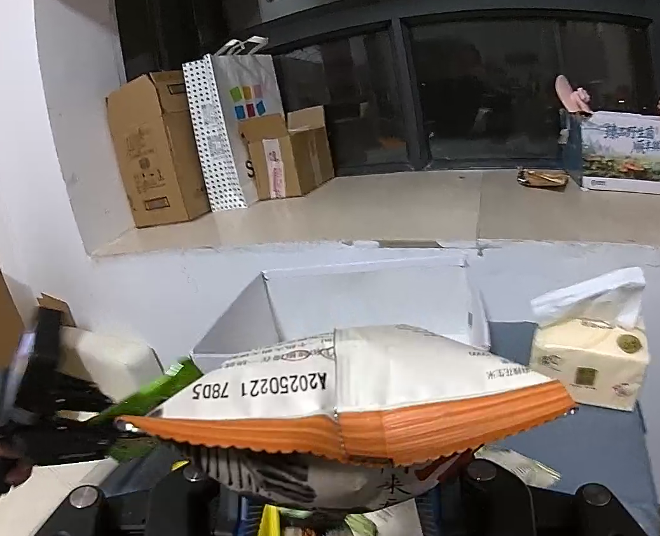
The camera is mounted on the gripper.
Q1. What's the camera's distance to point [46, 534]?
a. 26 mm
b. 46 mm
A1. b

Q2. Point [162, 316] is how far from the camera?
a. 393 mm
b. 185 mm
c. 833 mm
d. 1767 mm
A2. c

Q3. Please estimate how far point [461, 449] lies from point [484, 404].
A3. 9 mm.

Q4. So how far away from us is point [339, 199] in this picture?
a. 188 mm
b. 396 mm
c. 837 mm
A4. c

